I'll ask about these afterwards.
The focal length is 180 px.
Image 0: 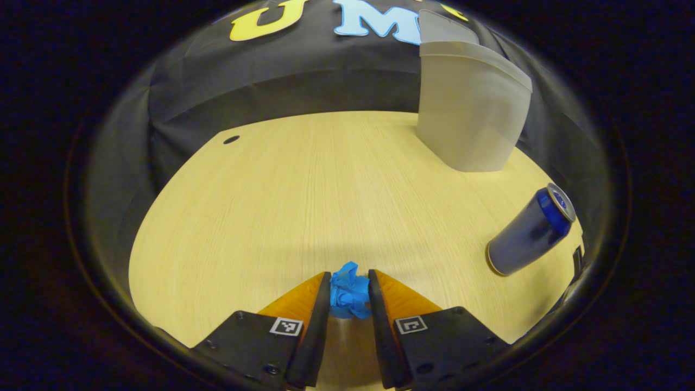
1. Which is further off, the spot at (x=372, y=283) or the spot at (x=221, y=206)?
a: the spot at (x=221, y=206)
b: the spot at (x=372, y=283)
a
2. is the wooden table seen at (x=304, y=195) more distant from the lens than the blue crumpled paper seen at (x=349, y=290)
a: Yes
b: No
a
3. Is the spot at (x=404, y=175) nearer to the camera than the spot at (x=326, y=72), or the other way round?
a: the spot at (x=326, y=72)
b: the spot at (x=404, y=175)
b
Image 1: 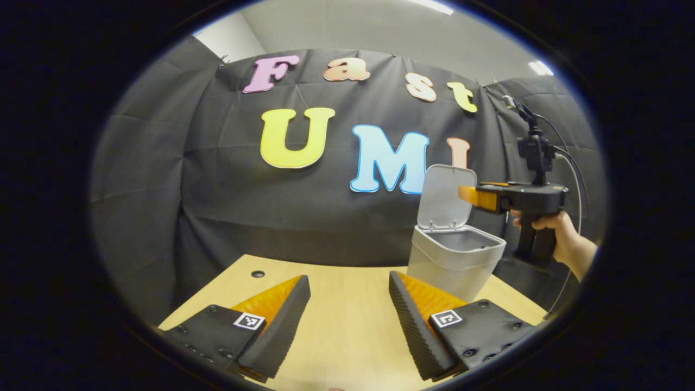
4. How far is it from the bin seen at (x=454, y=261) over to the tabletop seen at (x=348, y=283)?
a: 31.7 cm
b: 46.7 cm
b
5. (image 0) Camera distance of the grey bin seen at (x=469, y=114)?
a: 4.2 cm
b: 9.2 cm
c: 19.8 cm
c
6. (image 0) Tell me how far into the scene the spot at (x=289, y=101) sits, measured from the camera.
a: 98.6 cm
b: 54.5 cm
b
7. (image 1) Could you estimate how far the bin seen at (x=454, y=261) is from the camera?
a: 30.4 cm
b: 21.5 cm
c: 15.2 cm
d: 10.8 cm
a
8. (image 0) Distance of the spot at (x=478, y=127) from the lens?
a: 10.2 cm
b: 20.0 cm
b
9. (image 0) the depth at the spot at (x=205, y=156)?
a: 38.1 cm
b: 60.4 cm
a
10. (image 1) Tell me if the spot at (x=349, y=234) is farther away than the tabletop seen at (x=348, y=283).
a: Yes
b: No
a
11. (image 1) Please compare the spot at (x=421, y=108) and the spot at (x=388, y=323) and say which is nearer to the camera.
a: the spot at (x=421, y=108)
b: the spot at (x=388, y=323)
b
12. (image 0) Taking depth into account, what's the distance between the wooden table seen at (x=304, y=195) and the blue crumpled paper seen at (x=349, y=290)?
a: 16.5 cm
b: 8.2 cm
a
